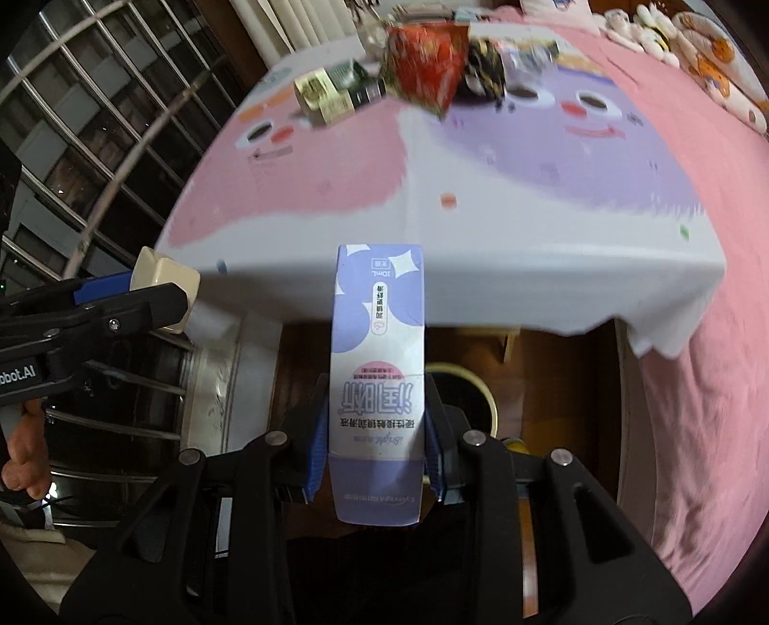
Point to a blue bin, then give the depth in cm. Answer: not in frame
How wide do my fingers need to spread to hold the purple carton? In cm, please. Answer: 3.2
